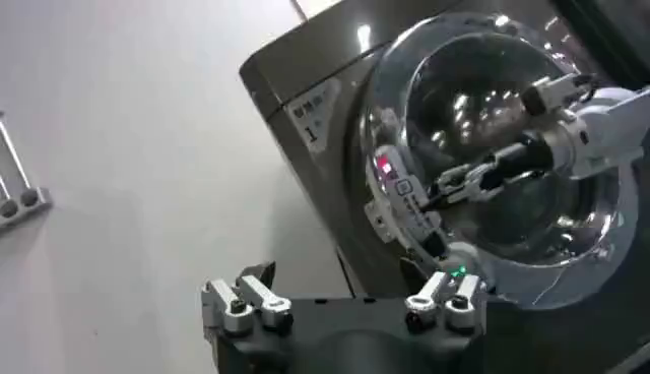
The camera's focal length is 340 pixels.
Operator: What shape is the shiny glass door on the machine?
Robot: The glass door is round.
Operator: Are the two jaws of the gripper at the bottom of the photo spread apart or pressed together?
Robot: Spread apart.
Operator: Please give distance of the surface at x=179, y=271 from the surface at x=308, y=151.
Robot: 1.05m
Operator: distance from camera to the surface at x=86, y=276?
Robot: 1.45m
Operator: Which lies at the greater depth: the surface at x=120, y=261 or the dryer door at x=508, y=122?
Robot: the surface at x=120, y=261
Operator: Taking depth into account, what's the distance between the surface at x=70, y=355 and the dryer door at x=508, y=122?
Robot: 1.83m
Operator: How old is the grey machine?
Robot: Can't tell from the photo.
